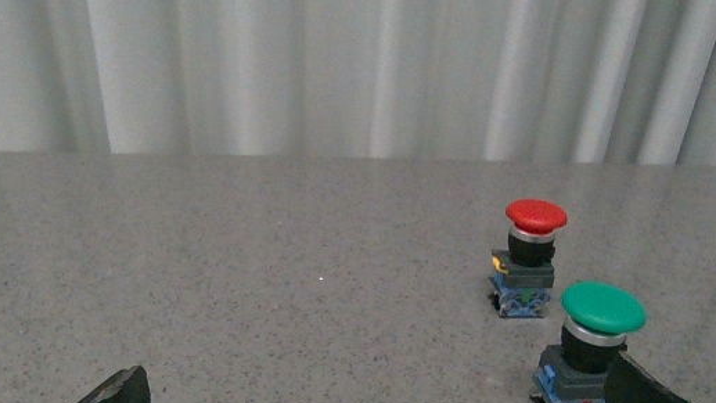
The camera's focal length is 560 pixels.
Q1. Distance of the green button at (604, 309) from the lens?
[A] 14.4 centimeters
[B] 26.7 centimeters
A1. B

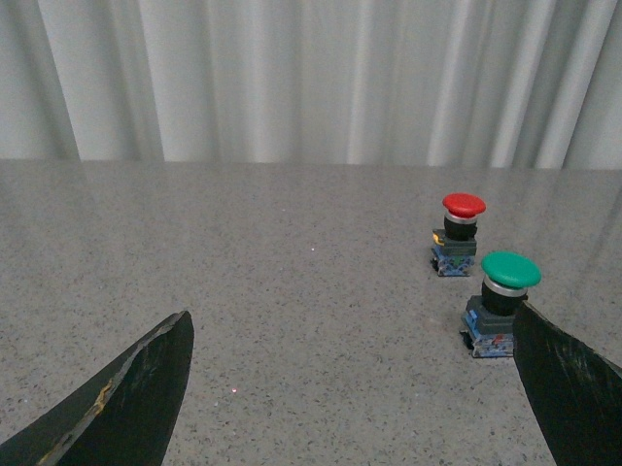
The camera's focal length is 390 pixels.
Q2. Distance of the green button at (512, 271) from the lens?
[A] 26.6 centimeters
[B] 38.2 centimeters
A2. A

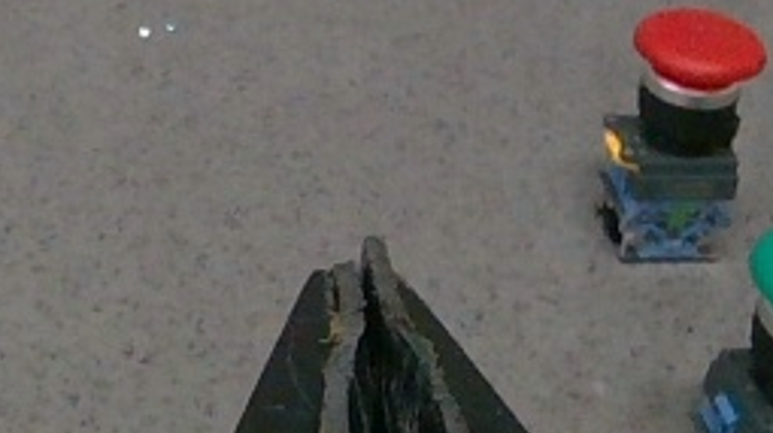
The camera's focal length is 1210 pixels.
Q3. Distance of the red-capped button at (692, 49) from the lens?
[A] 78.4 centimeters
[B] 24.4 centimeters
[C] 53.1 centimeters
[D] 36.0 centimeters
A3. D

